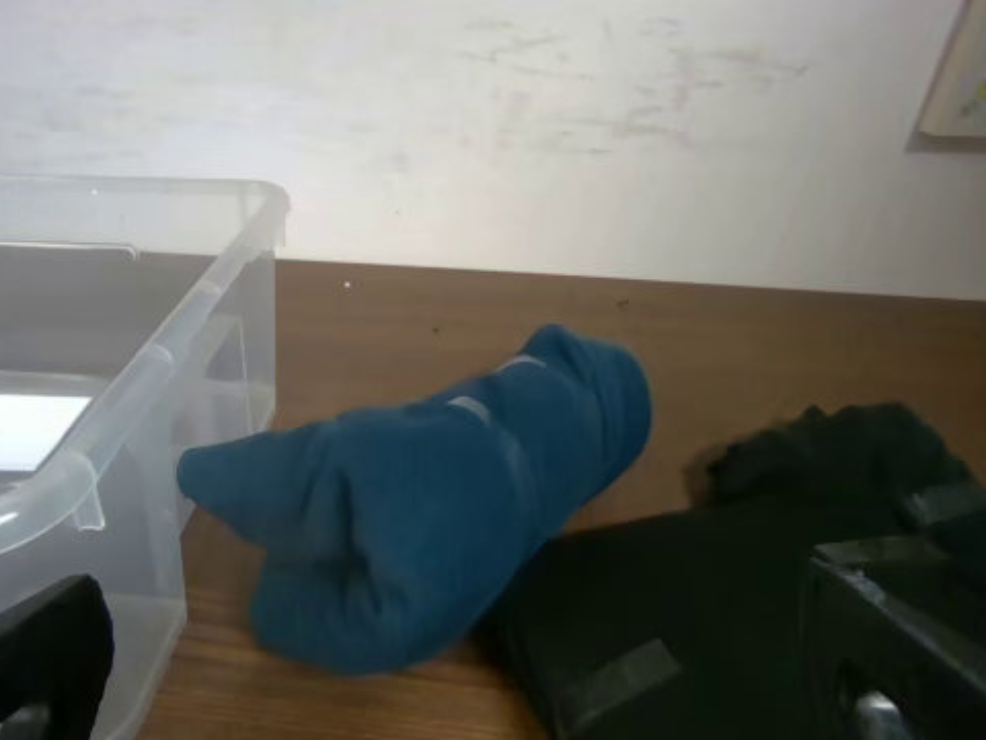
### From the camera's perspective, should a hand pushing the grey strip at pixel (643, 667) sideways toward the gripper start on its left or right side?
right

### Left or right: which direction should I push the container at pixel (27, 317) to close its gap with the photo's centre line?
right

### Of the gripper's left or right sides in the wrist camera view, which one lacks the grey strip at pixel (643, 667)?
left

